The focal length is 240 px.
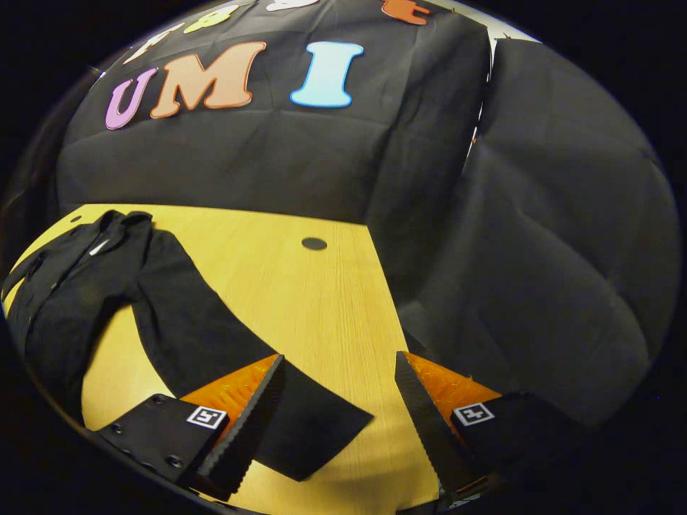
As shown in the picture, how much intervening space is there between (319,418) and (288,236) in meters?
0.431

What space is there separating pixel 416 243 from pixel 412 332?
399 millimetres

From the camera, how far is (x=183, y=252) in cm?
36.9

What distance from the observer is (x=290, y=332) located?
10.85 inches

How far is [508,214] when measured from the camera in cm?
50.8

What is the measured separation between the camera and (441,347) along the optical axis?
2.331 feet

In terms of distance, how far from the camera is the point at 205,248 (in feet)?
1.397

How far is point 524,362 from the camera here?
0.393m

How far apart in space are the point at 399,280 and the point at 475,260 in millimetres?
302

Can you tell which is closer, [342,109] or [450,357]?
[342,109]

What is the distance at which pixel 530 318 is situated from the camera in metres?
0.414

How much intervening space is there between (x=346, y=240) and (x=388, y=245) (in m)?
0.248

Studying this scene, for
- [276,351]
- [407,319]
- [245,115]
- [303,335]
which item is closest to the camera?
[276,351]

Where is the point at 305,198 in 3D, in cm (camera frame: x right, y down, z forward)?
(-10.4, -19.3, 64.9)

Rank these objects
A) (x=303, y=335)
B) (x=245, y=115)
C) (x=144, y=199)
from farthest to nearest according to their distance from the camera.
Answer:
(x=144, y=199) → (x=245, y=115) → (x=303, y=335)

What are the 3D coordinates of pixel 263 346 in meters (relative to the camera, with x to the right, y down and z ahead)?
(-0.093, 0.116, 0.247)

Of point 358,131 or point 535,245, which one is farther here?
point 358,131

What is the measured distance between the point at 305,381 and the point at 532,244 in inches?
22.81

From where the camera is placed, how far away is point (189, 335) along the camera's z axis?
0.751ft

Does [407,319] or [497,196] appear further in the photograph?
[407,319]

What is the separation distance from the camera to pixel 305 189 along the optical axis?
63.5 centimetres

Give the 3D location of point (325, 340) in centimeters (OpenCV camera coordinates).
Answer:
(-2.1, 11.6, 27.5)

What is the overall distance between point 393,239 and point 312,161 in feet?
1.209
